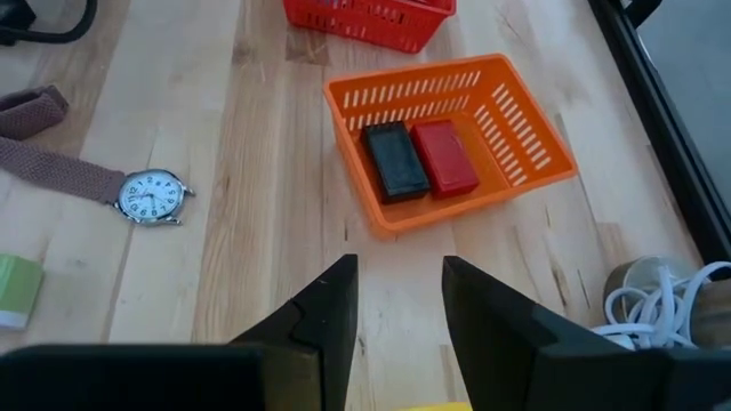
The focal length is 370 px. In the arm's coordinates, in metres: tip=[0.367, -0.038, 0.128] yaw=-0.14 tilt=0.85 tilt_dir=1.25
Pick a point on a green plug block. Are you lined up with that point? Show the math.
Green plug block: pixel (21, 272)
Spot straight below the gripper: (337, 339)
Error right in the picture ≈ -0.173 m
Error up in the picture ≈ 0.025 m
Picture right, in the arm's axes = (cos(yaw), sin(yaw)) = (cos(-0.14), sin(-0.14)) = (0.990, -0.140)
Picture up, in the arm's axes = (-sin(yaw), cos(yaw)) = (0.140, 0.990)
Move = error right · picture right + error up · picture up = -0.173 · (0.990, -0.140) + 0.025 · (0.140, 0.990) = (-0.168, 0.049) m
Target = tip + move = (0.367, -0.038) + (-0.168, 0.049) = (0.199, 0.011) m
Length of the move = √((-0.168)² + 0.049²) = 0.175 m
Lined up (within 0.02 m)? 0.175 ≥ 0.02, so no
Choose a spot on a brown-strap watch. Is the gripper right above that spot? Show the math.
Brown-strap watch: pixel (149, 193)
Spot straight below the gripper: (337, 339)
Error right in the picture ≈ -0.129 m
Error up in the picture ≈ 0.085 m
Picture right, in the arm's axes = (cos(yaw), sin(yaw)) = (cos(-0.14), sin(-0.14)) = (0.990, -0.140)
Picture up, in the arm's axes = (-sin(yaw), cos(yaw)) = (0.140, 0.990)
Move = error right · picture right + error up · picture up = -0.129 · (0.990, -0.140) + 0.085 · (0.140, 0.990) = (-0.116, 0.102) m
Target = tip + move = (0.367, -0.038) + (-0.116, 0.102) = (0.251, 0.064) m
Length of the move = √((-0.116)² + 0.102²) = 0.154 m
Lined up (within 0.02 m)? 0.154 ≥ 0.02, so no
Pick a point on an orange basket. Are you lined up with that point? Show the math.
Orange basket: pixel (471, 91)
Spot straight below the gripper: (337, 339)
Error right in the picture ≈ 0.100 m
Error up in the picture ≈ 0.196 m
Picture right, in the arm's axes = (cos(yaw), sin(yaw)) = (cos(-0.14), sin(-0.14)) = (0.990, -0.140)
Picture up, in the arm's axes = (-sin(yaw), cos(yaw)) = (0.140, 0.990)
Move = error right · picture right + error up · picture up = 0.100 · (0.990, -0.140) + 0.196 · (0.140, 0.990) = (0.126, 0.180) m
Target = tip + move = (0.367, -0.038) + (0.126, 0.180) = (0.493, 0.142) m
Length of the move = √(0.126² + 0.180²) = 0.220 m
Lined up (within 0.02 m)? 0.220 ≥ 0.02, so no
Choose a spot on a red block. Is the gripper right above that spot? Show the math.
Red block: pixel (440, 148)
Spot straight below the gripper: (337, 339)
Error right in the picture ≈ 0.071 m
Error up in the picture ≈ 0.139 m
Picture right, in the arm's axes = (cos(yaw), sin(yaw)) = (cos(-0.14), sin(-0.14)) = (0.990, -0.140)
Picture up, in the arm's axes = (-sin(yaw), cos(yaw)) = (0.140, 0.990)
Move = error right · picture right + error up · picture up = 0.071 · (0.990, -0.140) + 0.139 · (0.140, 0.990) = (0.090, 0.128) m
Target = tip + move = (0.367, -0.038) + (0.090, 0.128) = (0.457, 0.090) m
Length of the move = √(0.090² + 0.128²) = 0.156 m
Lined up (within 0.02 m)? 0.156 ≥ 0.02, so no
